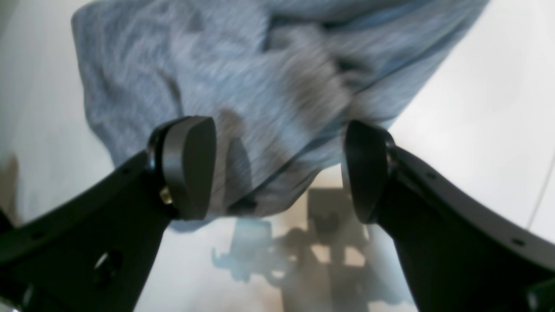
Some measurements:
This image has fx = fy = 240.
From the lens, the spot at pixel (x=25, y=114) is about 32.5 centimetres away.
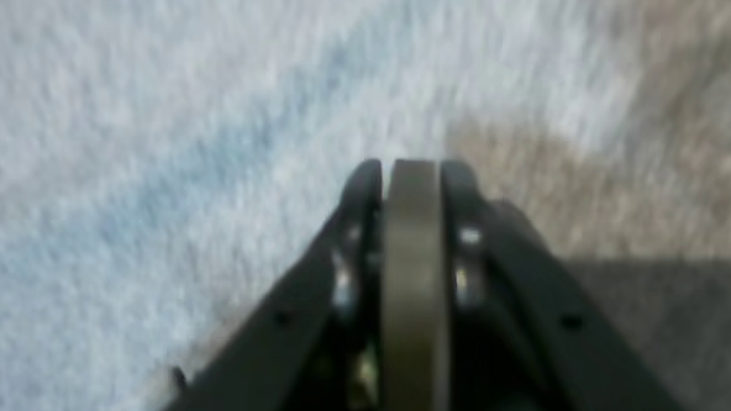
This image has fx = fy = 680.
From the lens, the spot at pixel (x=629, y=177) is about 13.0 centimetres away.
